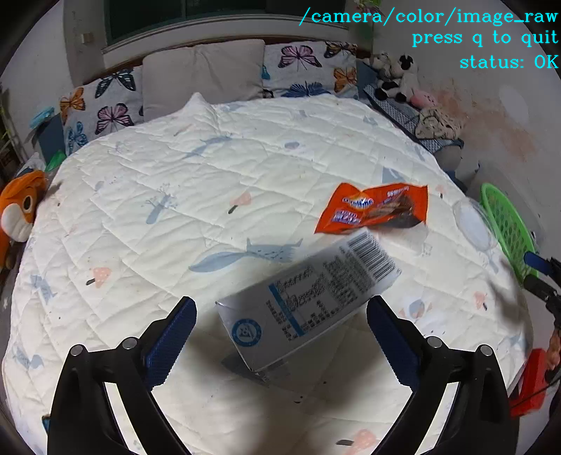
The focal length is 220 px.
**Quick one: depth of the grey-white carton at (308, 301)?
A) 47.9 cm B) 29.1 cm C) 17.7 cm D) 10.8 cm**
D

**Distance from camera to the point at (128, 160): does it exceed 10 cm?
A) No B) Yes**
B

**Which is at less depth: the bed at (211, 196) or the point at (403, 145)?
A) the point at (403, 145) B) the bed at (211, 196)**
B

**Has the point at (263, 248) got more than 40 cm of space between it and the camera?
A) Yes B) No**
B

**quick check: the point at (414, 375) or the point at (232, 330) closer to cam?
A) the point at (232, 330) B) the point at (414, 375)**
B

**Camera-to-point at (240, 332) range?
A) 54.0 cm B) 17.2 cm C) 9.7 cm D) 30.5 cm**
C

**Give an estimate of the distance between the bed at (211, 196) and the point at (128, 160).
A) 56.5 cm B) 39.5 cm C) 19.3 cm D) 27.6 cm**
C

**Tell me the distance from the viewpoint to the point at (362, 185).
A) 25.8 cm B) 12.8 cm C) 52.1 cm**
A

